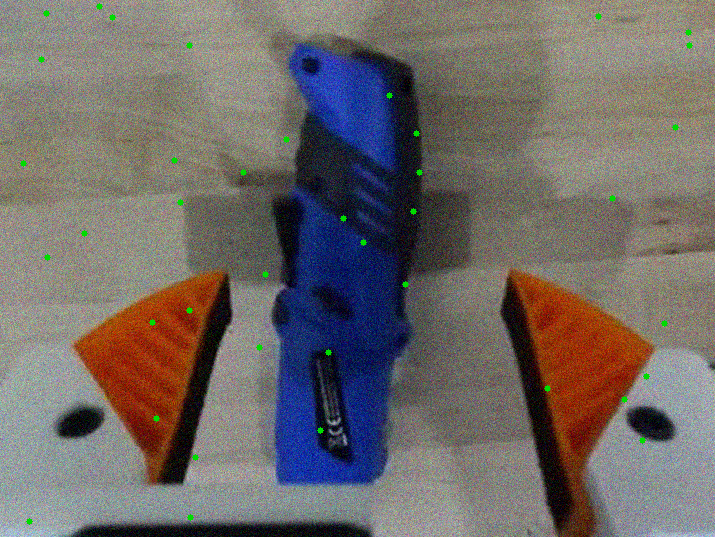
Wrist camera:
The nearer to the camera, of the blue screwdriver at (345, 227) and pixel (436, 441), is the blue screwdriver at (345, 227).
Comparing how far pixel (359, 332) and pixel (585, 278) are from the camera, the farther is pixel (585, 278).
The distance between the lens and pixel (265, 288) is 26cm.
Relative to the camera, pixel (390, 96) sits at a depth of 20cm.
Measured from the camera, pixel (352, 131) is 20cm away.
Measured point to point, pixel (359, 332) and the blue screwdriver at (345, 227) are 4cm apart.
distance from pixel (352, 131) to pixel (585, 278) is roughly 13cm
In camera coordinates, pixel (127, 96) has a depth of 23cm.
